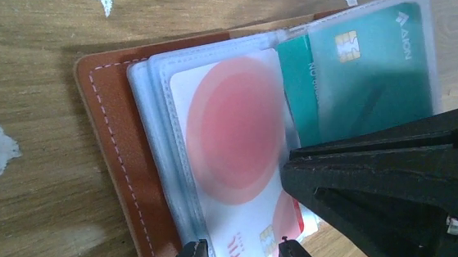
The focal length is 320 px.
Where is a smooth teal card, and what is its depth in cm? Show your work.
Position in the image: (360, 67)
Opposite edges: (287, 96), (425, 56)
Apparent size = sqrt((425 - 287)^2 + (96 - 56)^2) = 144 px
True size: about 6.2 cm
Depth = focal length * true size / apparent size = 320 * 6.2 / 144 = 13.8 cm
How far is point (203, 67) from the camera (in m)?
0.10
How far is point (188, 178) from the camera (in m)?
0.10
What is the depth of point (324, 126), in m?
0.14
